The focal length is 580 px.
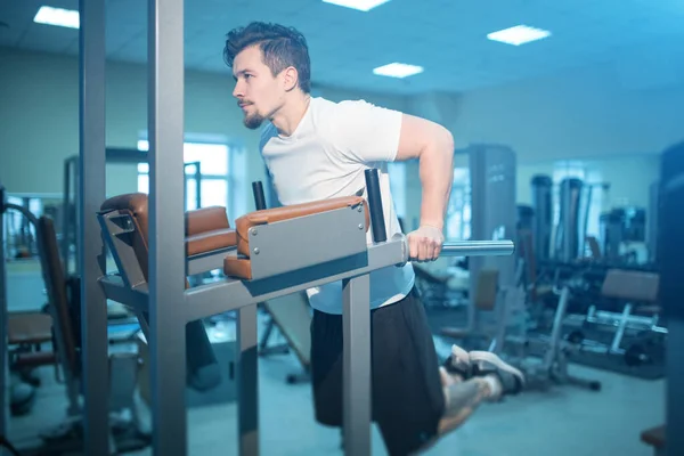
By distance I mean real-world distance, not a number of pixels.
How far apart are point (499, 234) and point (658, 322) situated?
1790 millimetres

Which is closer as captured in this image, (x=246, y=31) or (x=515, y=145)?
(x=246, y=31)

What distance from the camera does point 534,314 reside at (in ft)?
16.6

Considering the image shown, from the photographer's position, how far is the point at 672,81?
5691 millimetres

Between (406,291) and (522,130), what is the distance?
21.0 ft

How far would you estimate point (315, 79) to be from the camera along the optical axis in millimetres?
2484

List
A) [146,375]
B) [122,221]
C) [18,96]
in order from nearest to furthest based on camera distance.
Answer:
[122,221], [146,375], [18,96]

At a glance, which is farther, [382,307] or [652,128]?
[652,128]

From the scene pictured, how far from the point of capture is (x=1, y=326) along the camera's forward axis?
88.9 inches

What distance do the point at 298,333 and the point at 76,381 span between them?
1151 mm

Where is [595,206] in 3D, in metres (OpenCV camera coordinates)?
(3.41, -0.28, 7.80)

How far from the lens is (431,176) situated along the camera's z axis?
4.05ft

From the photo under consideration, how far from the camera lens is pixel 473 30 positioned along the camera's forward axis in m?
4.30

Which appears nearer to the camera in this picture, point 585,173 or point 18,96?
point 18,96

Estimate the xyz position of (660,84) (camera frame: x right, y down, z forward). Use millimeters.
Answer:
(3204, -1439, 5840)

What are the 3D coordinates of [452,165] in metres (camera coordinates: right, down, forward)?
(0.24, -0.13, 1.25)

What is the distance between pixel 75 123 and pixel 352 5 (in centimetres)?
369

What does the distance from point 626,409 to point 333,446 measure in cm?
170

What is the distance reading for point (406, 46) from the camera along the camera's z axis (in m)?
3.44

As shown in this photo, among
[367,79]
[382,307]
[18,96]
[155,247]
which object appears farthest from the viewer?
[18,96]

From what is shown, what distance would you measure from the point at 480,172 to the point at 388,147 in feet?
11.6

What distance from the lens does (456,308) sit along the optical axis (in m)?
6.65

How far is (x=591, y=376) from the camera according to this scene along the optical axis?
3906mm
